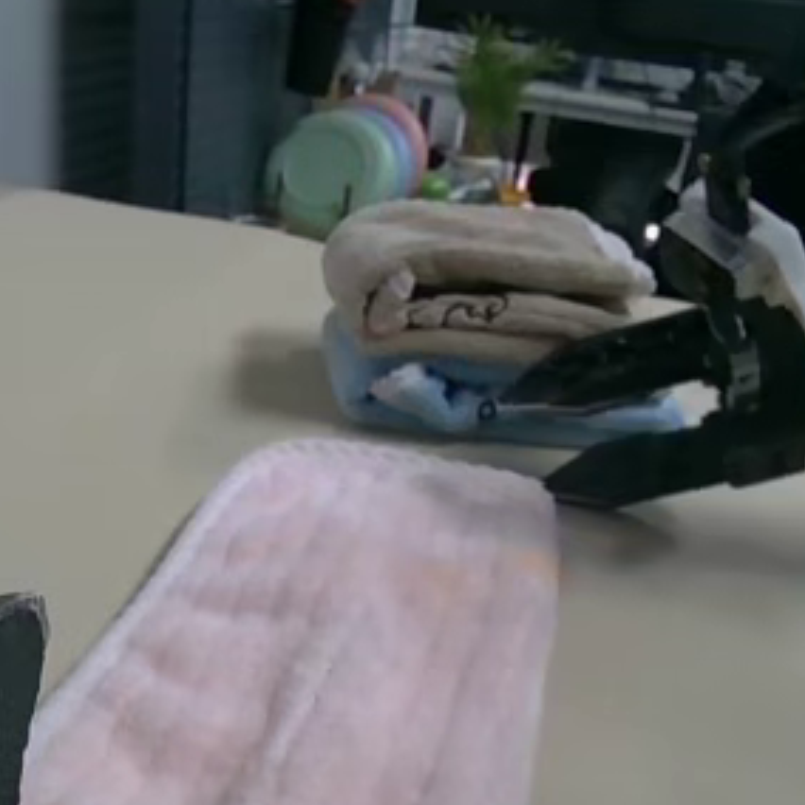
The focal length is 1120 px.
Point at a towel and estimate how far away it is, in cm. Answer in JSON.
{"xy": [474, 282], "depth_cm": 49.6}
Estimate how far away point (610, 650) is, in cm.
35.0
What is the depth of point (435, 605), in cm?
35.5
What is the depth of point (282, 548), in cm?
37.3
